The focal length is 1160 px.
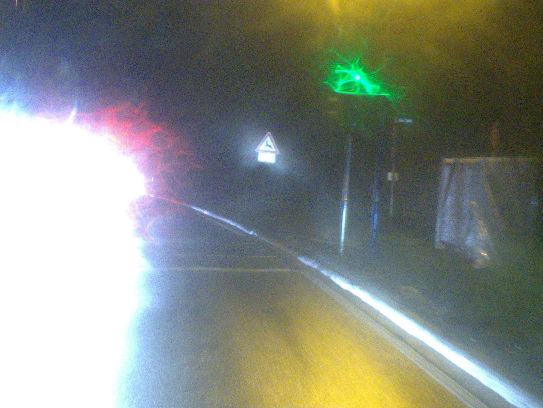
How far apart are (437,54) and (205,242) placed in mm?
10619

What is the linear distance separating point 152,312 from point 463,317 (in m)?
3.46

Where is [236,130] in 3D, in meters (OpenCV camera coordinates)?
(-1.25, -2.57, 40.96)

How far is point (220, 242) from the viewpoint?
4091 centimetres

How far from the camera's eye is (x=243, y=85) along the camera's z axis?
40.8m

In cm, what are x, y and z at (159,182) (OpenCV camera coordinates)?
(-593, -111, 6135)

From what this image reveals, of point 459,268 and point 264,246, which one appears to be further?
point 264,246

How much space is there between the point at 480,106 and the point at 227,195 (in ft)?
39.1

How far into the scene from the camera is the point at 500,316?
525 inches

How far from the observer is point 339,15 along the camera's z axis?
40.4 metres

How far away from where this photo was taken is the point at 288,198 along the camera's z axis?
134 feet

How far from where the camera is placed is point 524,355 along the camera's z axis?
10.1 m

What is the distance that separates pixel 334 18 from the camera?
40.3m

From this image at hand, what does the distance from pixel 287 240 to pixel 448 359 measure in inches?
1224

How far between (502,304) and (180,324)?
3.69 metres

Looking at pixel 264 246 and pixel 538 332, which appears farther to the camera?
pixel 264 246

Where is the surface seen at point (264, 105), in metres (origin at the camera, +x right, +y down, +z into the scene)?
(-0.23, -3.42, 40.86)

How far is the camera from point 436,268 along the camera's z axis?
17242 millimetres

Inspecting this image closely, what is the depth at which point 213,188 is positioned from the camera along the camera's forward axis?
4092cm

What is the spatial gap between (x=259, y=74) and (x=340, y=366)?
31.9m

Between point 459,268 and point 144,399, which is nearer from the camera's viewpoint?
point 144,399

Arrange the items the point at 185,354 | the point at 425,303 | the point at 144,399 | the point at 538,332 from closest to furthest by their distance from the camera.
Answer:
the point at 144,399 → the point at 185,354 → the point at 538,332 → the point at 425,303

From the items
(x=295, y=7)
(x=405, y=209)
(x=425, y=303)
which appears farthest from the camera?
(x=295, y=7)
